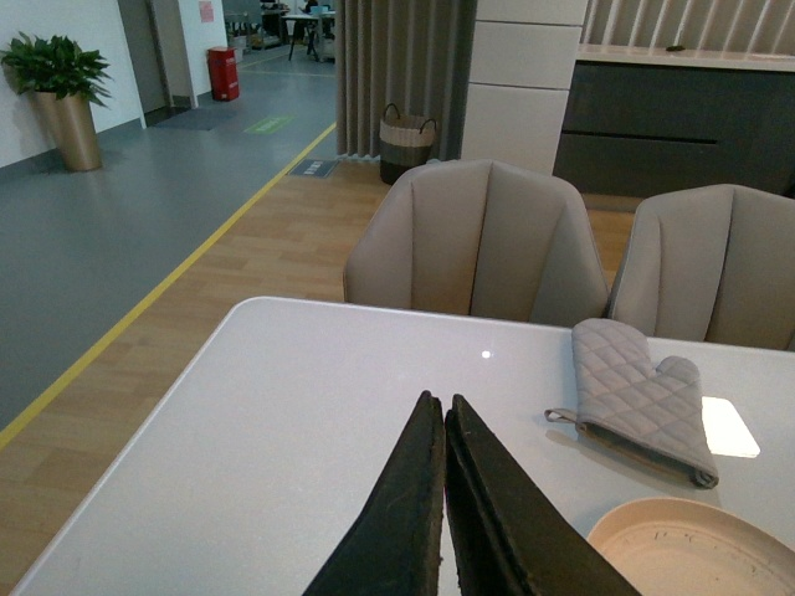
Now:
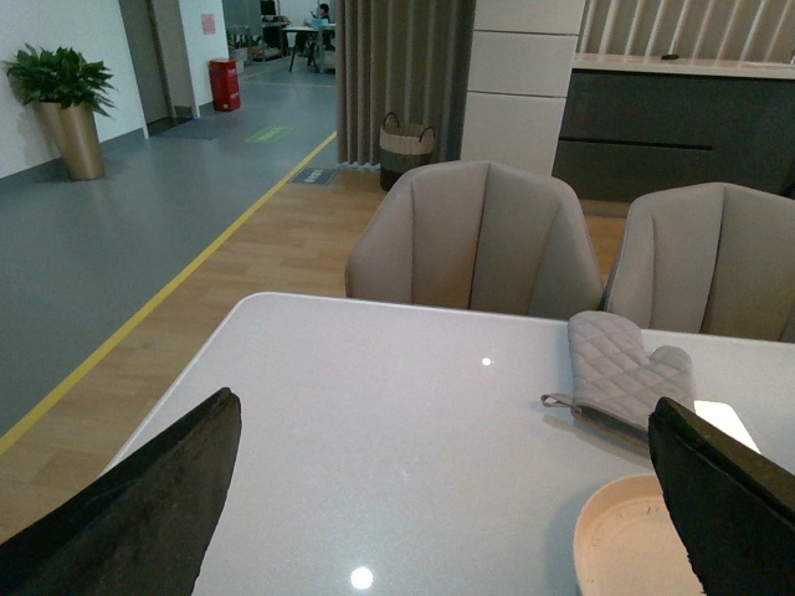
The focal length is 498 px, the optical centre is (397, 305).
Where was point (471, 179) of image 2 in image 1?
[473, 179]
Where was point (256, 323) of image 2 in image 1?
[252, 329]
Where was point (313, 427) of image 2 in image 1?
[309, 443]
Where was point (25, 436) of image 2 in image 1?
[21, 434]
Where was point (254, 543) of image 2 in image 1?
[247, 570]
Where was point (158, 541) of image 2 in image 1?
on the gripper
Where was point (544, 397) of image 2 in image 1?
[548, 412]
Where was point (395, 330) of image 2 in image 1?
[394, 337]
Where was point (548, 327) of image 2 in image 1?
[551, 335]
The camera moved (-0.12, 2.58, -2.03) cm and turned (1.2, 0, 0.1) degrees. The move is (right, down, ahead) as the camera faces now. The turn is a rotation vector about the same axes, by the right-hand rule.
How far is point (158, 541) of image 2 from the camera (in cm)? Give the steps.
In image 1: it moves with the camera, so can't triangulate
Depth ~ 7.2 cm
